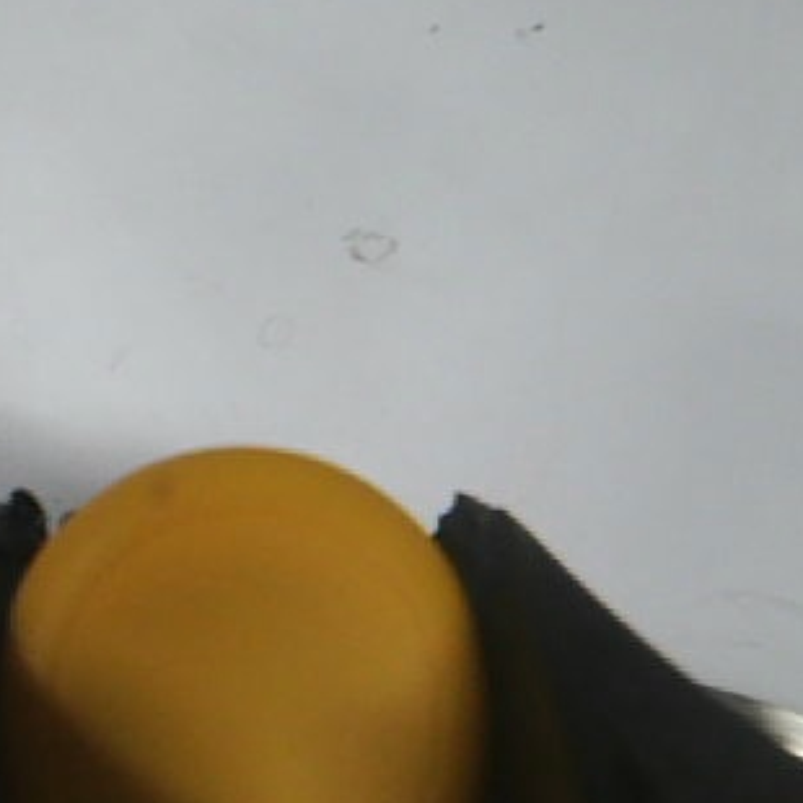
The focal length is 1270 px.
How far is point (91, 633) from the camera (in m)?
0.097
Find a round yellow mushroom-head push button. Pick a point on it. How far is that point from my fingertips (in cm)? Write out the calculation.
Where the fingertips would meet: pixel (233, 670), depth ≈ 11.6 cm
Round yellow mushroom-head push button: pixel (244, 677), depth ≈ 9.6 cm
Ahead = object depth - fingertip depth = 9.6 - 11.6 = -2.0 cm
Right of the fingertips ≈ 0.1 cm
Down from the fingertips ≈ -0.5 cm
Distance = √(ahead² + right² + down²) = √((-2.0)² + 0.1² + (-0.5)²) = 2.1 cm
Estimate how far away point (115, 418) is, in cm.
21.4
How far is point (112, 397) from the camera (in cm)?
21.5
